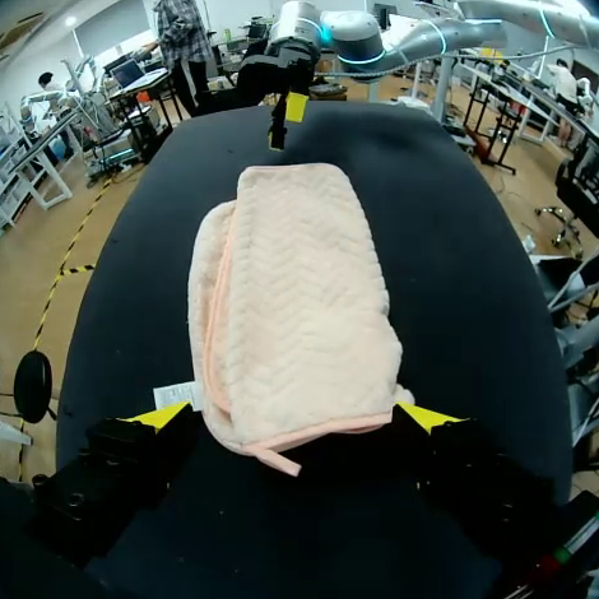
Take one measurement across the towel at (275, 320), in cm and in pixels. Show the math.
Physical size ≈ 19.7 cm
Opposite edges: (190, 343), (387, 292)
Size in the image = √((387 − 190)² + (343 − 292)²) = 203 px
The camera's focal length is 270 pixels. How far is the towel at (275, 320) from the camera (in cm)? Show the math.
Distance from the camera = focal length × physical size ÷ size in the image = 270 × 19.7 ÷ 203 = 26.2 cm
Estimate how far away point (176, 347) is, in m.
0.269
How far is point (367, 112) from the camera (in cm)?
50.0
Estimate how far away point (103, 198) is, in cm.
162.5
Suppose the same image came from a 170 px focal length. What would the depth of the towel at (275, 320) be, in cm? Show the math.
Distance from the camera = focal length × physical size ÷ size in the image = 170 × 19.7 ÷ 203 = 16.5 cm
